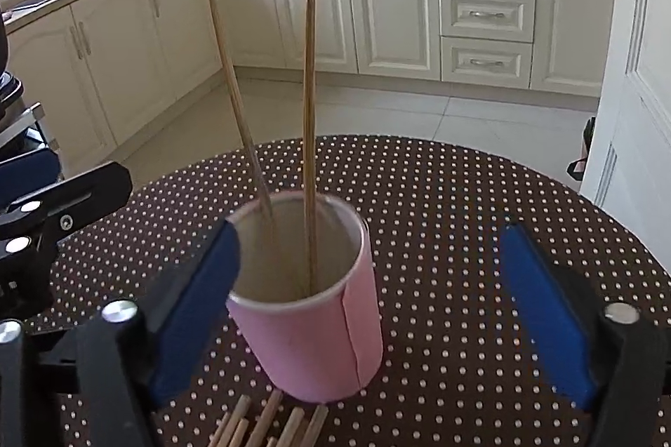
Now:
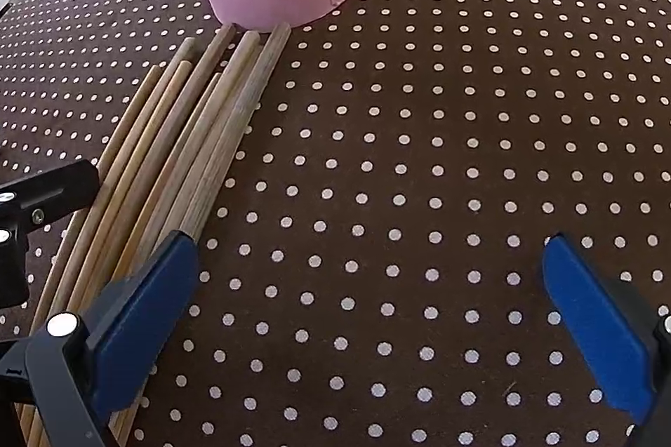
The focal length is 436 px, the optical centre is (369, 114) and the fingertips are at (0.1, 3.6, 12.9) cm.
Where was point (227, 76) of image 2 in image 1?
out of view
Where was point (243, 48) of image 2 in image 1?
[293, 424]
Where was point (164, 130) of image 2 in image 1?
out of view
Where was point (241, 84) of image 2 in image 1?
out of view
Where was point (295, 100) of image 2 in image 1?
out of view
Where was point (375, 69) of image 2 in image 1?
out of view
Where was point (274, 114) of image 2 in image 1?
out of view
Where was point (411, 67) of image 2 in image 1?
out of view
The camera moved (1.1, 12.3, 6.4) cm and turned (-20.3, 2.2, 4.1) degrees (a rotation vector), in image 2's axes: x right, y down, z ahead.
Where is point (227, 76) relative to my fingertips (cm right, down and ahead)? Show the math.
Same point in image 1: out of view, so can't triangulate
Depth by eye ≈ 16.5 cm
Right of the camera ≈ -5.6 cm
Down from the camera ≈ -1.5 cm
Offset = (right, down, depth) − fingertips = (-5.6, -1.5, 16.5) − (0.1, 3.6, 12.9) = (-5.7, -5.1, 3.6) cm
Would the fingertips close on that exact spot? no
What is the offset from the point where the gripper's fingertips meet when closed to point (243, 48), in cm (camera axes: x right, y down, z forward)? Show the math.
Same point in image 1: (293, 424)
Lens distortion: too large to triangulate
Depth by eye ≈ 17.4 cm
Right of the camera ≈ -5.2 cm
Down from the camera ≈ -2.7 cm
Offset = (right, down, depth) − fingertips = (-5.2, -2.7, 17.4) − (0.1, 3.6, 12.9) = (-5.3, -6.3, 4.5) cm
Would the fingertips close on that exact spot? no
